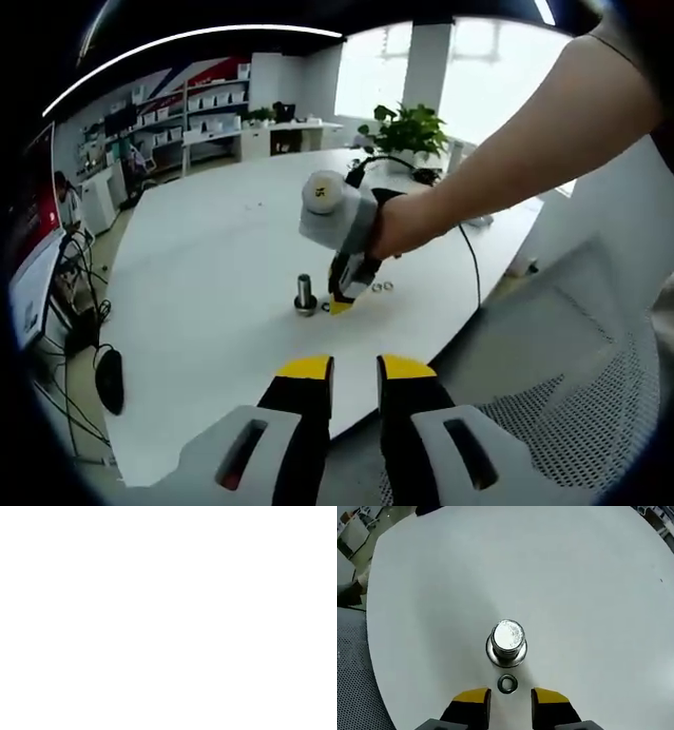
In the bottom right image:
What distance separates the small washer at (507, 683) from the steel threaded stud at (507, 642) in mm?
~73 mm
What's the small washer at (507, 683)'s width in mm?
~19 mm
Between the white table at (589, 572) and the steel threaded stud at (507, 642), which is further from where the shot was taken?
the white table
